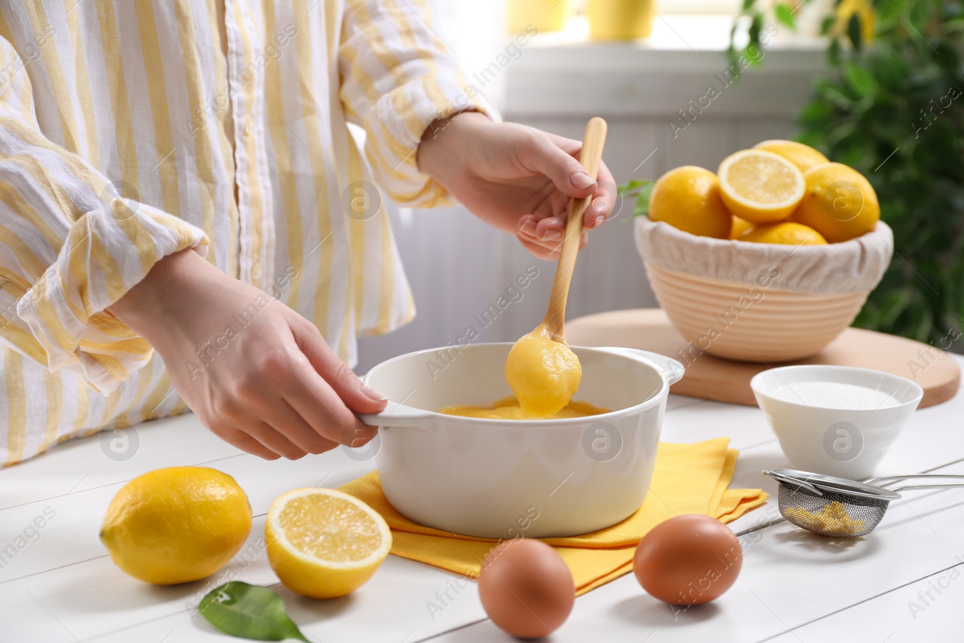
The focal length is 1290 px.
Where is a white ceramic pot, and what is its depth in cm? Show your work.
Position in the image: (517, 450)
Edge pixels: (378, 450), (658, 442)
Size in the image = sqrt((658 - 378)^2 + (450 - 442)^2) = 280 px
Actual size: about 16.6 cm
Depth = focal length * actual size / size in the image = 1290 * 16.6 / 280 = 76.5 cm
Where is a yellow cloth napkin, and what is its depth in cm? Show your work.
Position in the image: (600, 548)
Edge pixels: (391, 548), (761, 490)
Size in the image = sqrt((761 - 391)^2 + (548 - 490)^2) = 375 px
Actual size: about 23.2 cm
Depth = focal length * actual size / size in the image = 1290 * 23.2 / 375 = 79.8 cm
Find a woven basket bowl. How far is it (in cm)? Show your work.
Position in the image: (752, 316)
Edge pixels: (660, 303), (845, 328)
Size in the image = sqrt((845 - 660)^2 + (328 - 303)^2) = 187 px
Actual size: about 15.5 cm
Depth = focal length * actual size / size in the image = 1290 * 15.5 / 187 = 106.9 cm
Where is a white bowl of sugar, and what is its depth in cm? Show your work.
Position in the image: (835, 414)
Edge pixels: (760, 407), (906, 420)
Size in the image = sqrt((906 - 760)^2 + (420 - 407)^2) = 147 px
Actual size: about 9.9 cm
Depth = focal length * actual size / size in the image = 1290 * 9.9 / 147 = 86.9 cm
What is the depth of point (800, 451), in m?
0.869
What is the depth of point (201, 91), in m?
0.936
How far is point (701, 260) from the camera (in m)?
1.047
